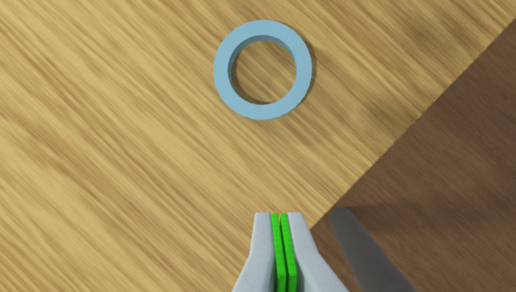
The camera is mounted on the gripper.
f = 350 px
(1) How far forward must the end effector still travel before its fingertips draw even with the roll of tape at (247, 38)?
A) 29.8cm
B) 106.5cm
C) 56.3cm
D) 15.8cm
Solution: A
